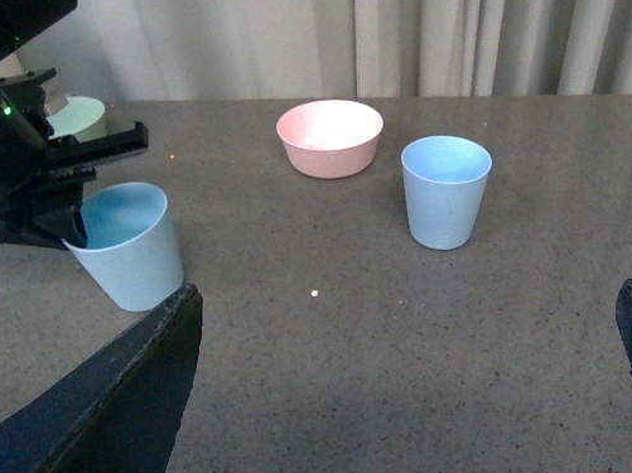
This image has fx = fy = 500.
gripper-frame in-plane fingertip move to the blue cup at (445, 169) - 6.6 cm to the right, then 15.9 cm down.
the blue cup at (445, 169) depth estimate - 47.8 cm.
